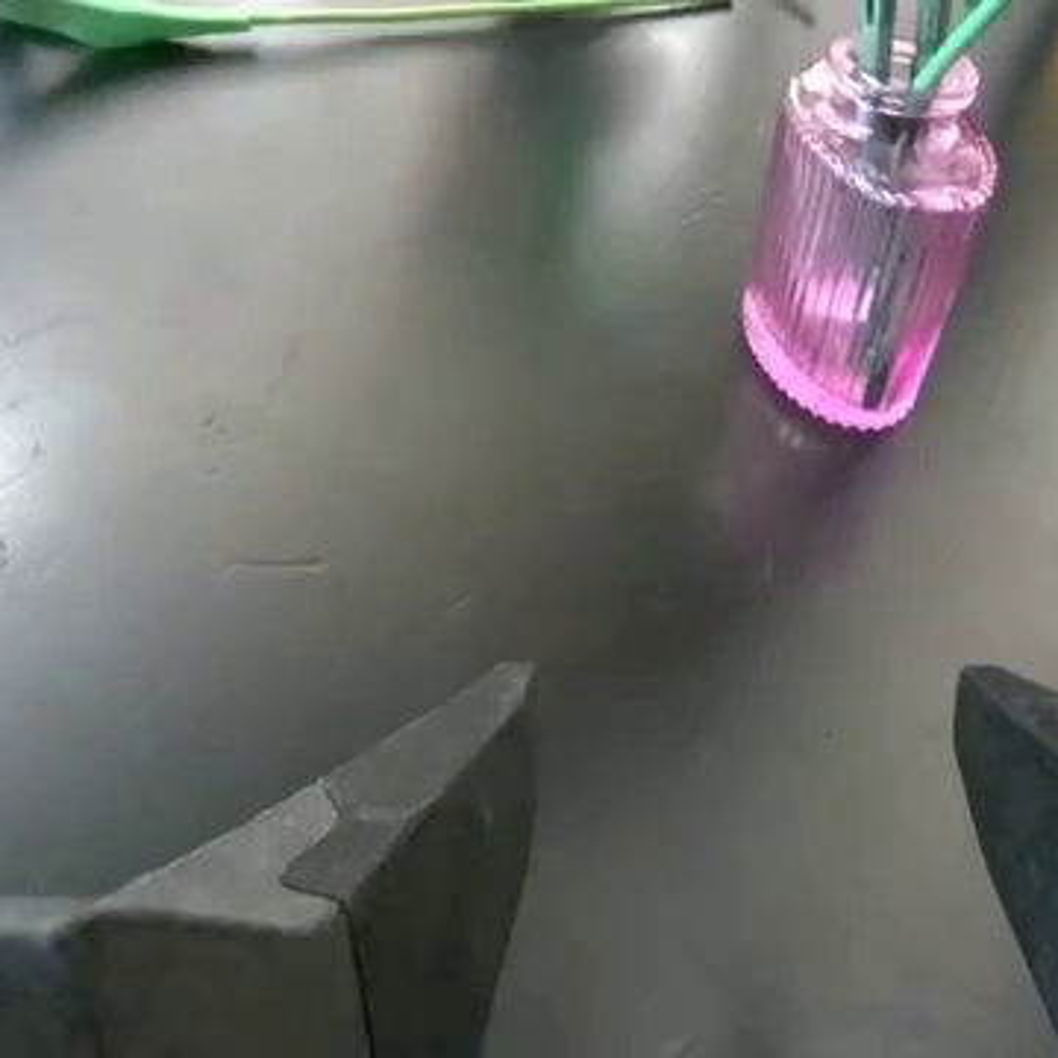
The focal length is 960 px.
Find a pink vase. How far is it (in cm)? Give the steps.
Location: (868, 242)
Opposite edges: (802, 406), (907, 91)
Apparent size = sqrt((907 - 802)^2 + (406 - 91)^2) = 332 px
True size ≈ 7.6 cm
Distance from the camera = focal length * true size / apparent size = 960 * 7.6 / 332 = 22.0 cm
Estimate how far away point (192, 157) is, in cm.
30.6
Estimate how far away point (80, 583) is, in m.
0.199
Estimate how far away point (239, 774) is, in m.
0.176
